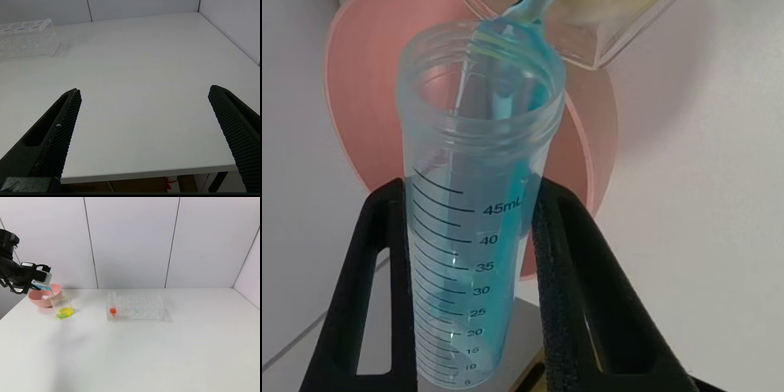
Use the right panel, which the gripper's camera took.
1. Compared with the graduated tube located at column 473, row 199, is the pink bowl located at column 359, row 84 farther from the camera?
Yes.
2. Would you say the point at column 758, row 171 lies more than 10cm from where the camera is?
Yes.
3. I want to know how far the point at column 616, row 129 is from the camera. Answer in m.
0.24m.
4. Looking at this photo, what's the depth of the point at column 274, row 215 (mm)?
343mm.
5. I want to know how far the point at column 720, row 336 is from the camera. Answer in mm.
337mm.
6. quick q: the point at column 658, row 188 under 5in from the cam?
No.
